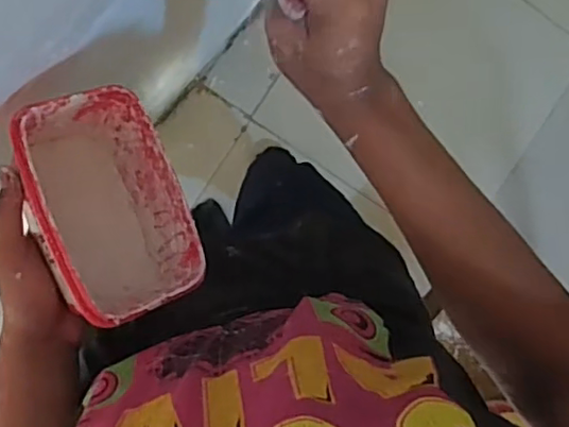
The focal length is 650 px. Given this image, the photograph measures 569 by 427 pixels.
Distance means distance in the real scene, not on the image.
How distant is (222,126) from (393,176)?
1121mm

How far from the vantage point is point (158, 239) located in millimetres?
517

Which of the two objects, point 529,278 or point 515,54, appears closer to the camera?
point 529,278

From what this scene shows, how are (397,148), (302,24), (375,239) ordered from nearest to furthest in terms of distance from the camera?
(302,24)
(397,148)
(375,239)

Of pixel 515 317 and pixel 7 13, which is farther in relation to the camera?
pixel 515 317

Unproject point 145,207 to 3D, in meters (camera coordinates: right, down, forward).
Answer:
(-0.112, -0.005, 0.520)

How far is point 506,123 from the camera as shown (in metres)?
1.680

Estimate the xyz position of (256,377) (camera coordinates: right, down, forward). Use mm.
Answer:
(-15, 89, 353)

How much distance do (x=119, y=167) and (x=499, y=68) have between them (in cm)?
122.2

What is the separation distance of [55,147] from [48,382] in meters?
0.180

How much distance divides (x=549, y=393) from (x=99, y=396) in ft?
0.912

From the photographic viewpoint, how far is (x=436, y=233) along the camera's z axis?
1.425 feet

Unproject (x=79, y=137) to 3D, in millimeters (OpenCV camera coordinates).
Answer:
(-163, -60, 506)

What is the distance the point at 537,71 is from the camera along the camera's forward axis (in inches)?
65.71

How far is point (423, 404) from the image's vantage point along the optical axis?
0.300 meters

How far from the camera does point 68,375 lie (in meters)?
0.486

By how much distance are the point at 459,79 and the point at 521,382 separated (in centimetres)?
124.9

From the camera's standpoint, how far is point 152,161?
1.589 ft

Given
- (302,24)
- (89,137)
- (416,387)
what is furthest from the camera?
(89,137)

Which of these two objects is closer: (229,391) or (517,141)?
(229,391)

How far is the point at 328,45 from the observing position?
383mm

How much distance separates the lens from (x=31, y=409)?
461 mm

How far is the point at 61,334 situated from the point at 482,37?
1.308m
